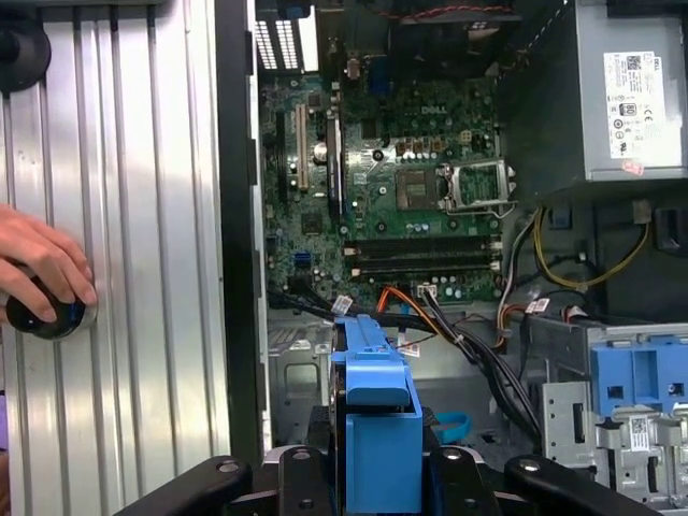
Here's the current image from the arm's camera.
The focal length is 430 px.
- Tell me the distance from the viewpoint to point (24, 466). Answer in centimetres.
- 44.3 cm
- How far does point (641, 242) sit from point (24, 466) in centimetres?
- 64.5 cm
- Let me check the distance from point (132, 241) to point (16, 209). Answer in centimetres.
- 13.0 cm
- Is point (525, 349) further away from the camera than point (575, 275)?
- No
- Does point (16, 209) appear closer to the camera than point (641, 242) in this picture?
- No
